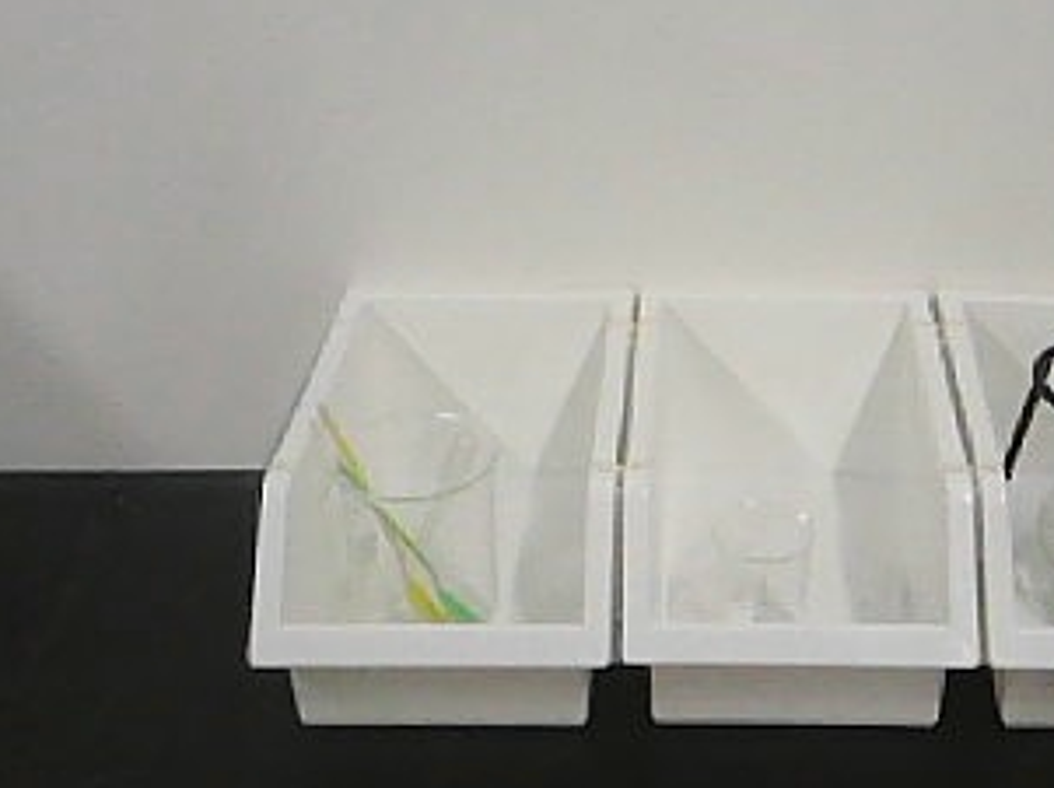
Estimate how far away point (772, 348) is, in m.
0.92
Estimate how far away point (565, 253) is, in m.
0.92
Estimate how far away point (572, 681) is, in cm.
75.8
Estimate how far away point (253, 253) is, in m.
0.91
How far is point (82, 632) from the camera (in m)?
0.85
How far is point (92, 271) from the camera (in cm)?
92.1
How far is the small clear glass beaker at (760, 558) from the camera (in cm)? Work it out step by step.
Physical size ≈ 5.4 cm
Opposite edges: (709, 558), (810, 558)
Apparent size = 810 - 709 = 101 px
Focal length ≈ 1720 px
Depth = focal length · physical size / apparent size = 1720 · 5.4 / 101 = 92.0 cm
